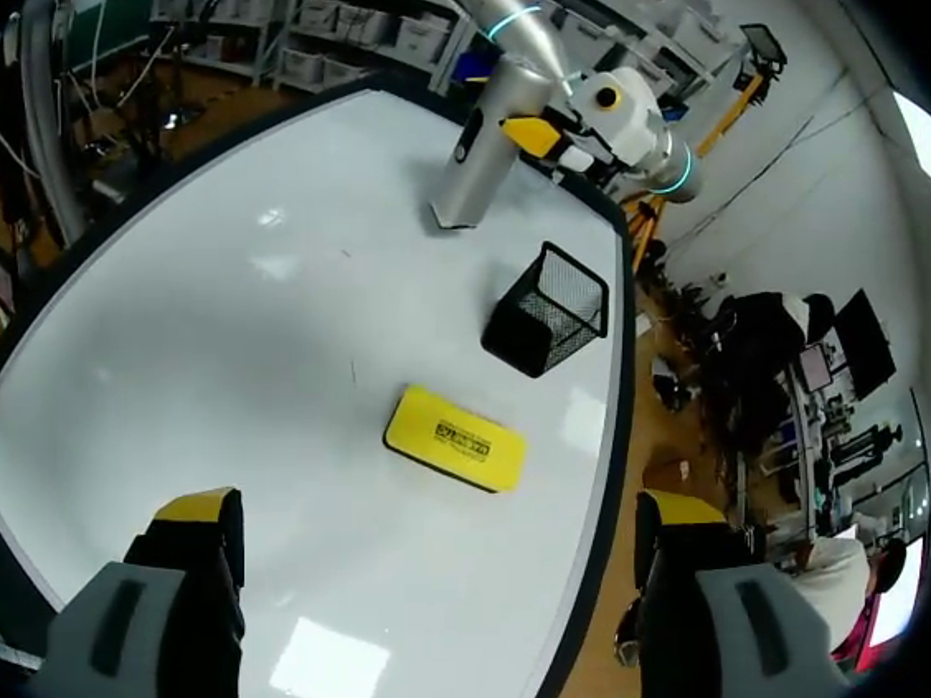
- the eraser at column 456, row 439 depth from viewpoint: 25.5 centimeters
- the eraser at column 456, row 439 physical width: 5.2 centimeters
